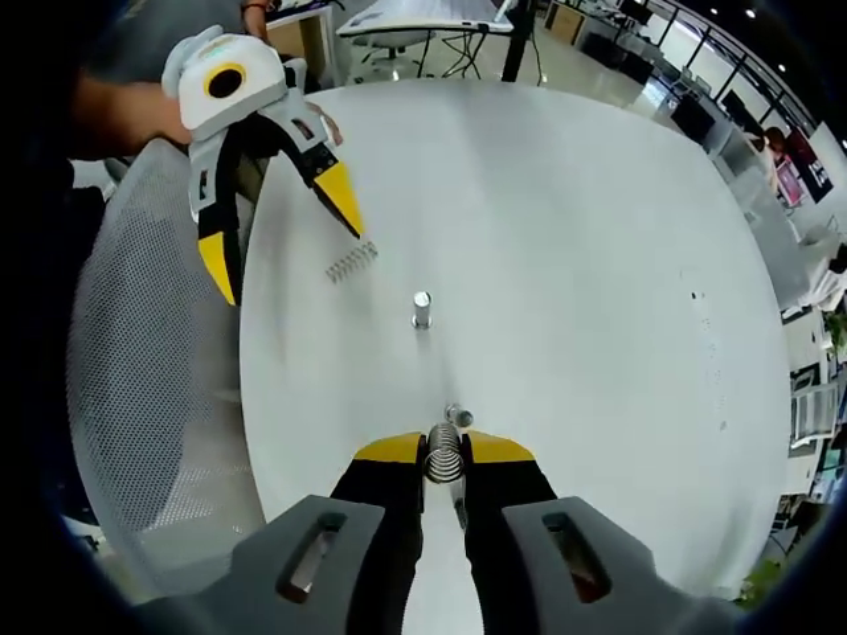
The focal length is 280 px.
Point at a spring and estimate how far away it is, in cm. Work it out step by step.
Pixel: (365, 252)
Opposite edges: (331, 278), (375, 246)
Size in the image = √((375 − 331)² + (278 − 246)²) = 54 px
Real size ≈ 5.3 cm
Depth = focal length × real size ÷ size in the image = 280 × 5.3 ÷ 54 = 27.5 cm
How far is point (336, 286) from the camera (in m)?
0.254
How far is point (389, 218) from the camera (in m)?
0.281
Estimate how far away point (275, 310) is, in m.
0.242
